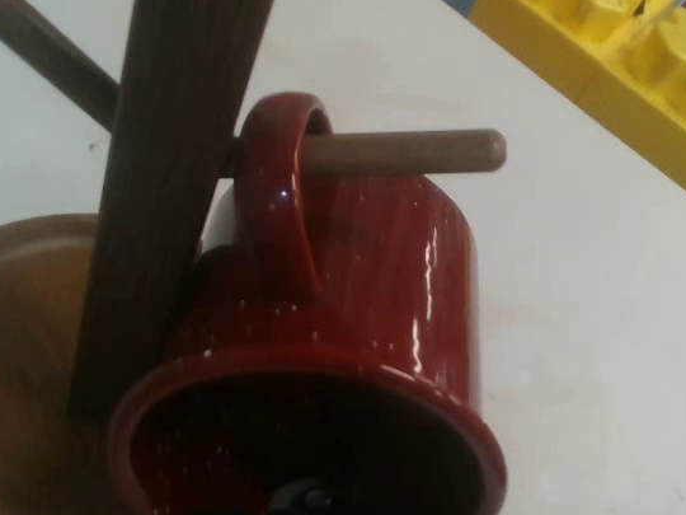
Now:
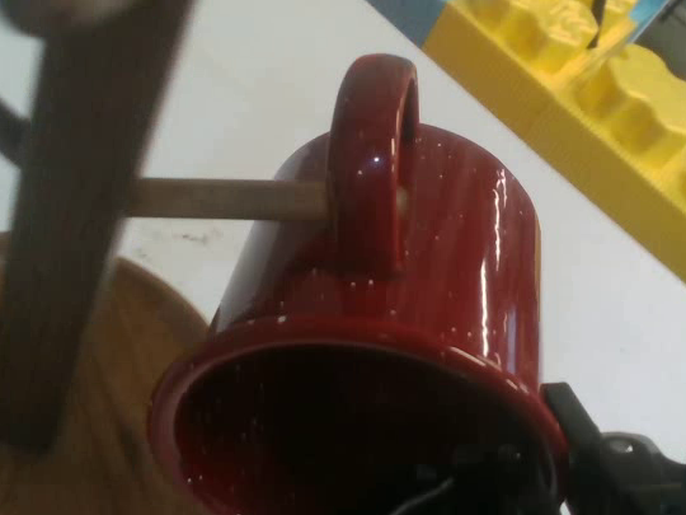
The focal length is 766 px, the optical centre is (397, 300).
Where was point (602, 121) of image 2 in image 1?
[655, 88]
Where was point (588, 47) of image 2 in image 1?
[635, 14]
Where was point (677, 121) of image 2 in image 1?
out of view
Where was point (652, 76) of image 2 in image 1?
out of view
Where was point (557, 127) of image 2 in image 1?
[607, 97]
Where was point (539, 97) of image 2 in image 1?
[587, 67]
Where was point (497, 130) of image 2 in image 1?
[551, 97]
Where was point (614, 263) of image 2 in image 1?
[682, 228]
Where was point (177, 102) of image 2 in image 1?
hidden
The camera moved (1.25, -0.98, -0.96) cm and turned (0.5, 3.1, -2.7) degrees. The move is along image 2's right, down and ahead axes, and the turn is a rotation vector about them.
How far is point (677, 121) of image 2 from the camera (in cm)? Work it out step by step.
Same point in image 1: out of view, so can't triangulate
Depth ≈ 78.5 cm
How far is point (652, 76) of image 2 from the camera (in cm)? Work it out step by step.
Same point in image 1: out of view, so can't triangulate
Depth ≈ 82.0 cm
